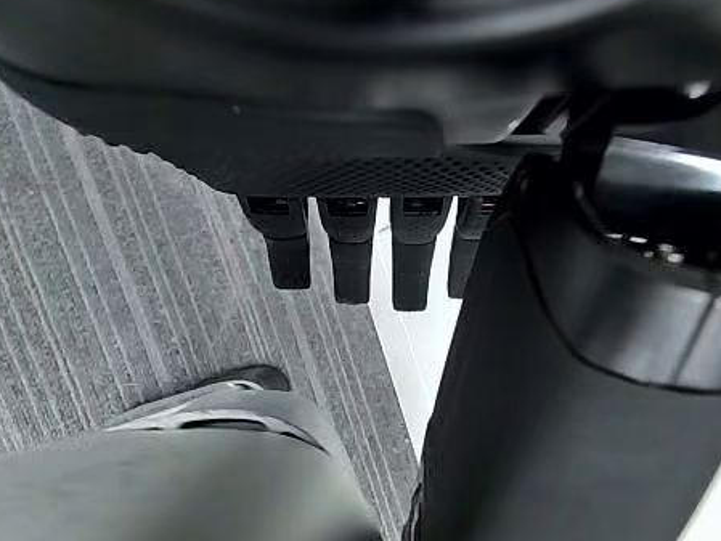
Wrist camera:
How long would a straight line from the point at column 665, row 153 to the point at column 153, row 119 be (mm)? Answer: 60 mm
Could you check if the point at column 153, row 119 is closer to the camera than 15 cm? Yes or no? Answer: yes
